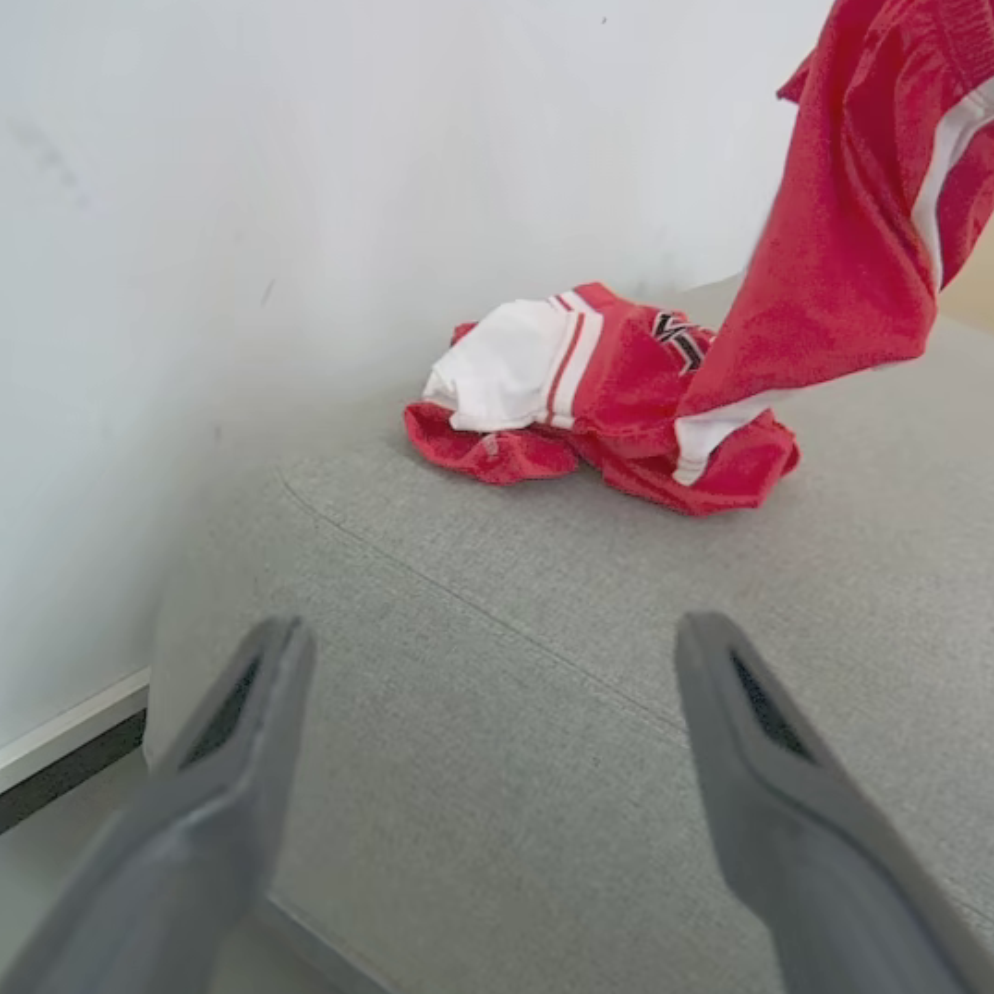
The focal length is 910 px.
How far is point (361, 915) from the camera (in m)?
0.457
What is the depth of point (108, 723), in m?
0.646
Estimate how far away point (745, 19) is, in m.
1.021
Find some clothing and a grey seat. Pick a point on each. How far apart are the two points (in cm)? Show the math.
Clothing: at (557, 379), depth ≈ 44.4 cm
Grey seat: at (952, 579), depth ≈ 45.6 cm
Offset in the image plane ≈ 22.5 cm
Depth offset = 45.6 − 44.4 = 1.2 cm
Distance = √(offset in the image plane² + depth offset²) = √(22.5² + 1.2²) = 22.5 cm
